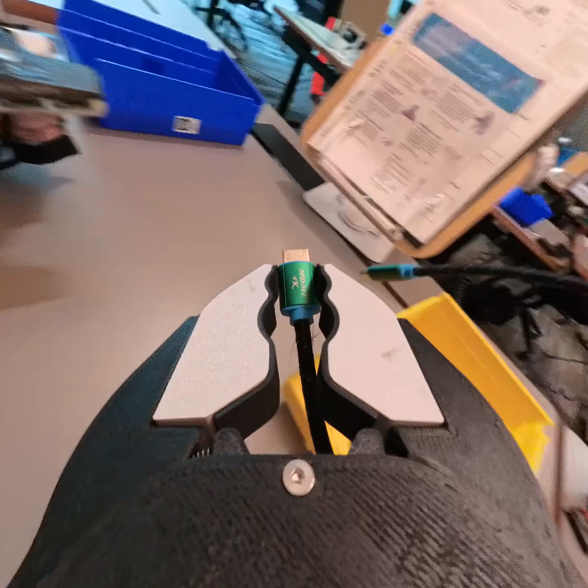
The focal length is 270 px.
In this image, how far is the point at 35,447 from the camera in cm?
21.9

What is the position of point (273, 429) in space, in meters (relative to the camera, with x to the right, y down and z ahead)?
(-0.021, 0.148, 0.303)

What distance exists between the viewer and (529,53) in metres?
0.387

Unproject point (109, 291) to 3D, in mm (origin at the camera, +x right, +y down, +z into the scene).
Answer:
(-204, -3, 306)

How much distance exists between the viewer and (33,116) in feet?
0.888

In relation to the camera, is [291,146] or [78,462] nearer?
[78,462]

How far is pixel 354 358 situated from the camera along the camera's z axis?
0.079 metres

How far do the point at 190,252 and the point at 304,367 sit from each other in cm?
31.9

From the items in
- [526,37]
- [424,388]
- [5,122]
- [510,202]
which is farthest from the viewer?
[510,202]

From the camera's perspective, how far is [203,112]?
0.493 m

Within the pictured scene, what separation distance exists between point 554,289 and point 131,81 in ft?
7.118

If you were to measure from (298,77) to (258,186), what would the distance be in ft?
7.645

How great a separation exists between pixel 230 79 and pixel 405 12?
4.549m

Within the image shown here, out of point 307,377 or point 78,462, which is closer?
point 78,462

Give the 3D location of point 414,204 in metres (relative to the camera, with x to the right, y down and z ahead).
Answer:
(0.204, -0.152, 0.457)

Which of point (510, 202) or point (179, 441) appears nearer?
point (179, 441)

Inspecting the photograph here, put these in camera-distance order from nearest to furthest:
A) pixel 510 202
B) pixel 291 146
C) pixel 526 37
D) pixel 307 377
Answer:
pixel 307 377 < pixel 526 37 < pixel 291 146 < pixel 510 202

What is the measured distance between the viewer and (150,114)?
45.5cm

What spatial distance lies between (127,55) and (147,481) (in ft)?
2.431

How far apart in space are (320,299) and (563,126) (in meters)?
0.518

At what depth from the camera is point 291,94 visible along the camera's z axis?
235.1cm

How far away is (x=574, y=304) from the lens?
1670 mm

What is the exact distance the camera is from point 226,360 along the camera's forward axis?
0.079 m
